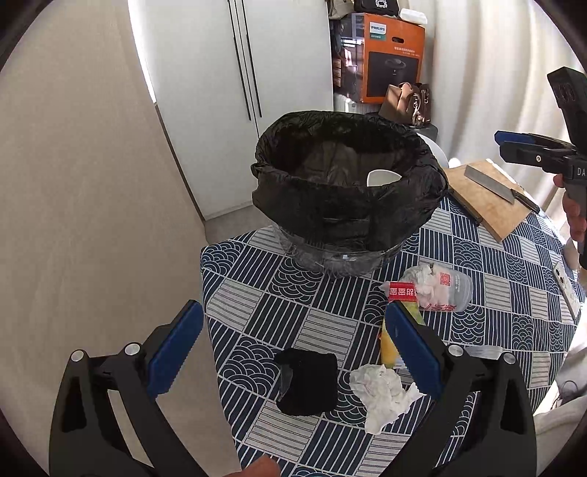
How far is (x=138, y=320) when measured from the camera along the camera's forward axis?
1.257 feet

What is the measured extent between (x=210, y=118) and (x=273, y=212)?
3.573ft

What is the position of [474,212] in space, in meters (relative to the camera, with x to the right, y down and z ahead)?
(0.423, -0.059, 0.399)

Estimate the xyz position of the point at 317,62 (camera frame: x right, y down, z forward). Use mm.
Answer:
(136, -990, 983)

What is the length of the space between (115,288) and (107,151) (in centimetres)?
34.9

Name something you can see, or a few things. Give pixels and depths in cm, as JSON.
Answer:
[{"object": "patterned table", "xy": [257, 294], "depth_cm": 34.2}, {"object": "crumpled white tissue", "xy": [385, 396], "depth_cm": 19.6}, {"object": "black bag", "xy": [345, 191], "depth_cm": 19.7}, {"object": "black wad", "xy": [308, 382], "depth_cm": 21.3}]

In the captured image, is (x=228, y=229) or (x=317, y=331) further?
(x=228, y=229)

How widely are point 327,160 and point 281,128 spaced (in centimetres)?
12.5

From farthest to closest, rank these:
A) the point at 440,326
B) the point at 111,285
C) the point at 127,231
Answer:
the point at 127,231 > the point at 111,285 > the point at 440,326

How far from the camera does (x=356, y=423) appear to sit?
0.20 m

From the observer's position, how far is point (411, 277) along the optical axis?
28.8 cm

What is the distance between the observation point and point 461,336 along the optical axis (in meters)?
0.25

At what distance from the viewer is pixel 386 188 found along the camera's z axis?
7.45 inches

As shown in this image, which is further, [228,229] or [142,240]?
[228,229]

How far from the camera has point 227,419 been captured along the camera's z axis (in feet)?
0.70

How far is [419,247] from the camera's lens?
36.8 cm

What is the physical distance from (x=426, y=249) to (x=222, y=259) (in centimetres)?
37.3

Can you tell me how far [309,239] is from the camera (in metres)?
0.26
